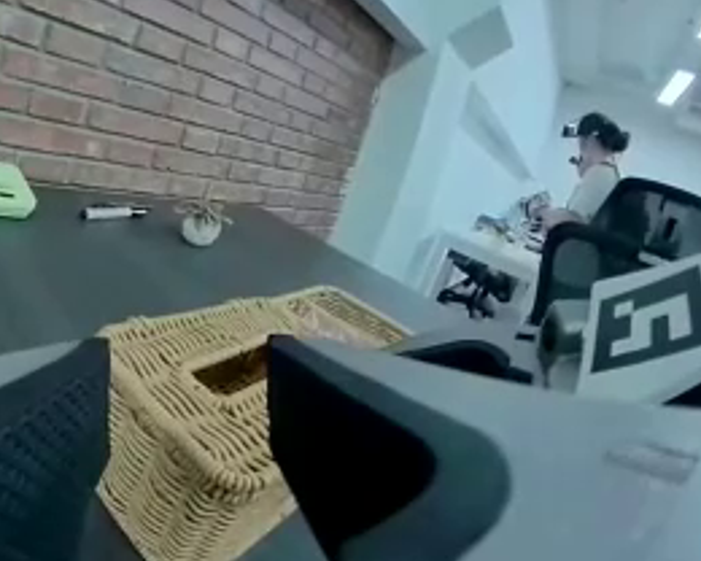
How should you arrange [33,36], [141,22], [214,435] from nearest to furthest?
[214,435]
[33,36]
[141,22]

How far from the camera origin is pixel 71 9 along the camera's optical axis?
447 millimetres

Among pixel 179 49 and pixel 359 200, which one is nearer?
pixel 179 49

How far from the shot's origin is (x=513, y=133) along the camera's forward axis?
3.27 metres

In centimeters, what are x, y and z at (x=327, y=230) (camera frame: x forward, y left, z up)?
(158.5, 8.2, 18.6)

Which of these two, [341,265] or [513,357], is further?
[341,265]

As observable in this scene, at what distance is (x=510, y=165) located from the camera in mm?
4121

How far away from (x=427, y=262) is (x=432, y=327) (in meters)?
1.69

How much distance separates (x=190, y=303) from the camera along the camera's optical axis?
49.1 cm

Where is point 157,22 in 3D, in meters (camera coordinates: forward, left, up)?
(0.596, 0.344, 0.478)

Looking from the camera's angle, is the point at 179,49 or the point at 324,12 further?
the point at 324,12

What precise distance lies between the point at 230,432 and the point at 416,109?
55.24 inches

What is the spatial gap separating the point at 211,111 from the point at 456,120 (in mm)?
1191

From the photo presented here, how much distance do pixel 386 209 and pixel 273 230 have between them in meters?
0.66

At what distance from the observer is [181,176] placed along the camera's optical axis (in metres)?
0.85

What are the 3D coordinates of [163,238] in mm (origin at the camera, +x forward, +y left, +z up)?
(631, 305, 58)

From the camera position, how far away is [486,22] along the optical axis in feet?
4.24

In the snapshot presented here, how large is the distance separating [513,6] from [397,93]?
0.57 meters

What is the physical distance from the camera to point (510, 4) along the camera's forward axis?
1313 millimetres

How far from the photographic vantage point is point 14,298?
320 mm

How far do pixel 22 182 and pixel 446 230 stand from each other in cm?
219.6

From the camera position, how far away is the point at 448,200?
2.63 m

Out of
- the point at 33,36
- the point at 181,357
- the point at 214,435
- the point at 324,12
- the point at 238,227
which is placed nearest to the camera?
the point at 214,435
